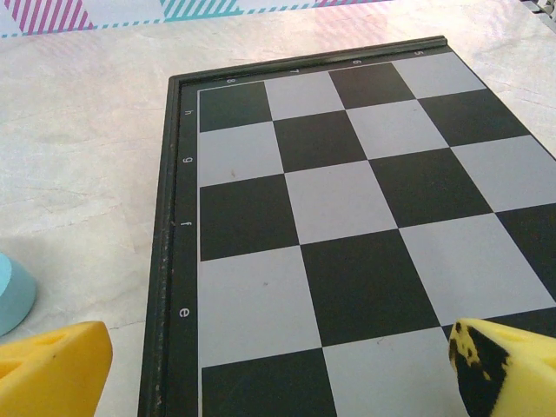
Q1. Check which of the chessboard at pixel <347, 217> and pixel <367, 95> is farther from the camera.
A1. I think pixel <367, 95>.

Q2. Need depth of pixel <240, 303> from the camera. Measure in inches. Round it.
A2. Its depth is about 5in.

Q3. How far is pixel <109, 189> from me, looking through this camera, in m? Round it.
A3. 0.22m from the camera.

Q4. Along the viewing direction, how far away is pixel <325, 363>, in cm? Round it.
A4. The depth is 11cm.

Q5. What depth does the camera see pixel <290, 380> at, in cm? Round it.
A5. Close to 11cm.

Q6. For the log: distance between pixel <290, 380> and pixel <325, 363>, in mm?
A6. 12mm or so.

